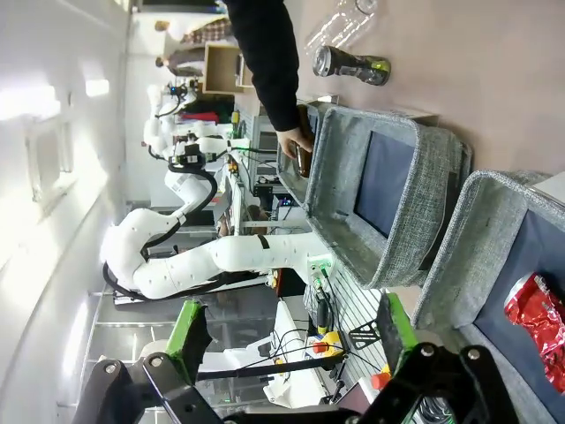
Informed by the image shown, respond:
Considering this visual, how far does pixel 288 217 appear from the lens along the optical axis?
274.1 centimetres

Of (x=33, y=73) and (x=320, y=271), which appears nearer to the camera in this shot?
(x=320, y=271)

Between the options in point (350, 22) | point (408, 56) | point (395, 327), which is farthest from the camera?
point (350, 22)

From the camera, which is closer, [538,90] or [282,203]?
[538,90]

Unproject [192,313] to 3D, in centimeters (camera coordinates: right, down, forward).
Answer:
(-3.6, 3.9, 12.2)

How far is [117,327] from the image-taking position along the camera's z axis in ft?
11.52

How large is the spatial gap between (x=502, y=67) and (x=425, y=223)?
0.711 ft

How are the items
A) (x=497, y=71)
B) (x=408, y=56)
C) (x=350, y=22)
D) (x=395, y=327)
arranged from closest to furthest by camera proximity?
1. (x=395, y=327)
2. (x=497, y=71)
3. (x=408, y=56)
4. (x=350, y=22)

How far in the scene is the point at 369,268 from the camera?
457 millimetres

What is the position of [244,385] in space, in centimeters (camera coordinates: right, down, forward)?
(-37.0, 162.5, 280.3)

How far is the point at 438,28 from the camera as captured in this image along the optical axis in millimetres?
374

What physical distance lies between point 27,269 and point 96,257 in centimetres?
173.2

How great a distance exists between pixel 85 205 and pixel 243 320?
95.97 inches

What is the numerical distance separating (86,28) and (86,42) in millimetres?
176

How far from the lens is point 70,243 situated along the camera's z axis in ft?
9.60

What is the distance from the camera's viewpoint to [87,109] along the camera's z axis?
3.14 meters

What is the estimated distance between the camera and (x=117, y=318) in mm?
3614

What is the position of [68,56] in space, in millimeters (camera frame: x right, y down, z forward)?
(-2193, -1642, 2451)

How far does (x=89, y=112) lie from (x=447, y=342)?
4.08 meters

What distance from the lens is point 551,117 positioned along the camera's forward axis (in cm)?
23.3

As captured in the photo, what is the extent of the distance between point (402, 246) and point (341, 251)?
150mm

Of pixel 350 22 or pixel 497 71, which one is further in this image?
pixel 350 22

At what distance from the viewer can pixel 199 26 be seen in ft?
14.25
